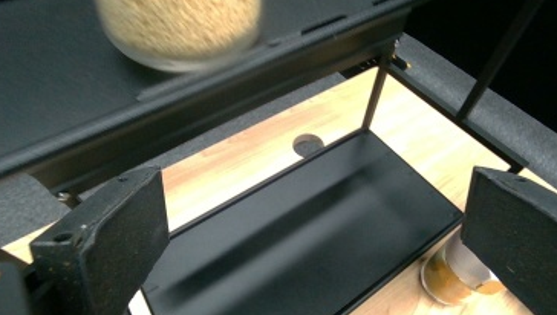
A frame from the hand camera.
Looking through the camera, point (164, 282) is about 0.364 m away.
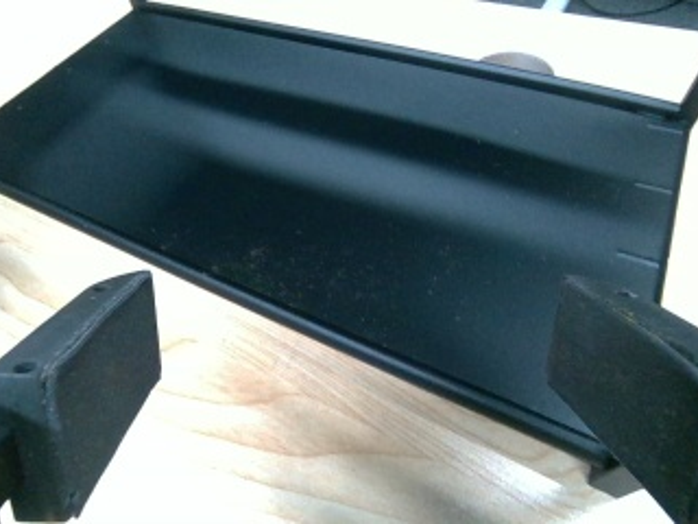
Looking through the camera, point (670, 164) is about 0.212 m away.
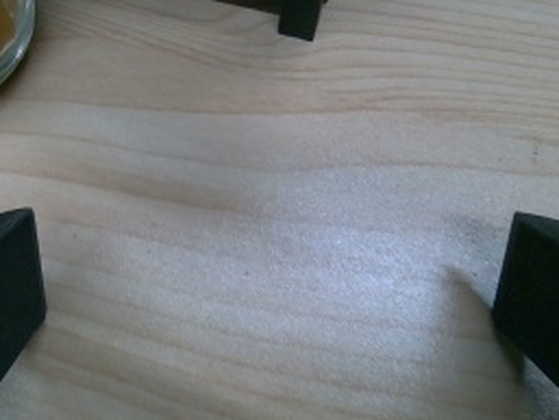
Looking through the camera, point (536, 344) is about 0.067 m away.
